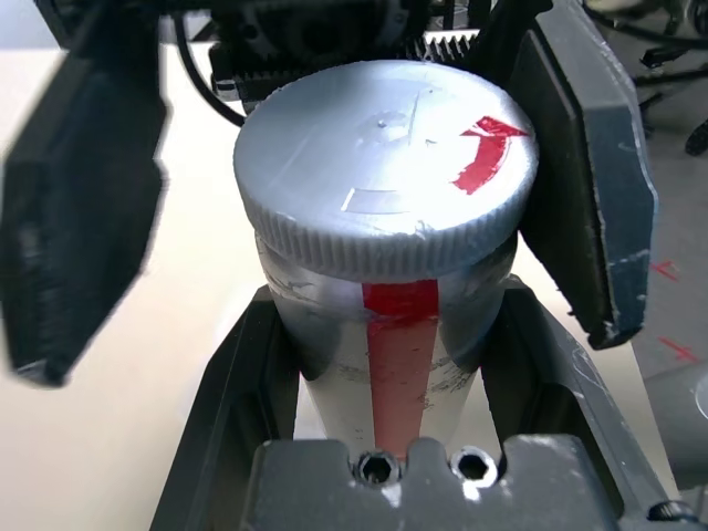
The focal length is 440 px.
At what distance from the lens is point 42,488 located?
245mm

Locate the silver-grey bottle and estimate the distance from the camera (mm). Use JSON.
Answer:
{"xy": [399, 343], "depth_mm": 87}

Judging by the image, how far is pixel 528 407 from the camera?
0.091m

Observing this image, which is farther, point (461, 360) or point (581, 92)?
point (461, 360)

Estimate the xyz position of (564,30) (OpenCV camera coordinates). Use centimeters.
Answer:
(3.8, -4.3, 7.9)

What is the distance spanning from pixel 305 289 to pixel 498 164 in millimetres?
41

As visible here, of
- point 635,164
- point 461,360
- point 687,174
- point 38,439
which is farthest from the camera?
point 687,174

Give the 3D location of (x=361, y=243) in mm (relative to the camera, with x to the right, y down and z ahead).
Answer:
(0, -4, 67)

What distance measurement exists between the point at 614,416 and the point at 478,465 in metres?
0.030

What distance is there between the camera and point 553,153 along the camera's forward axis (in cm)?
7.8

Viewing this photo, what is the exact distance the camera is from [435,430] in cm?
12.6

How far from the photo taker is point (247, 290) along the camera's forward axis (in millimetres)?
346

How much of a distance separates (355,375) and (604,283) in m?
0.055

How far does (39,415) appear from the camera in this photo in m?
0.276

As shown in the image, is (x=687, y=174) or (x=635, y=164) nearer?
(x=635, y=164)

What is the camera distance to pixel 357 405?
110 millimetres

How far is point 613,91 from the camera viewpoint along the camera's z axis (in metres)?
0.068
